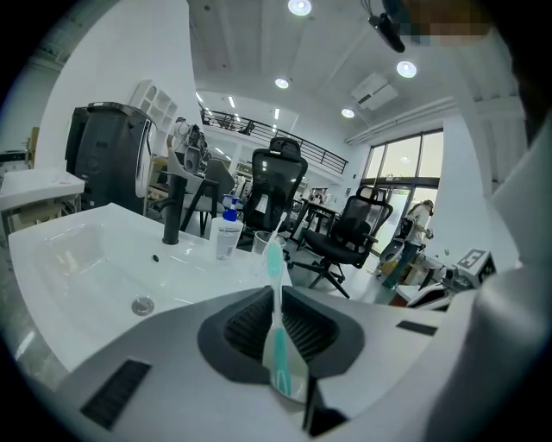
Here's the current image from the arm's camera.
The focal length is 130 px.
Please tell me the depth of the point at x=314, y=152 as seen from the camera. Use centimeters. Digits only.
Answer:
507
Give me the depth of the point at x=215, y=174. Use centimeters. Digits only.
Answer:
112
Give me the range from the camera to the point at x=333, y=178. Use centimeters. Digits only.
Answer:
533
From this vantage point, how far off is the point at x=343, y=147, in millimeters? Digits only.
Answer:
4867
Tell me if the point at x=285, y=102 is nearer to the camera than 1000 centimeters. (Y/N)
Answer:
Y
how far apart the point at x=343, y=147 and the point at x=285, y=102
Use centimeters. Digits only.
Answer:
311
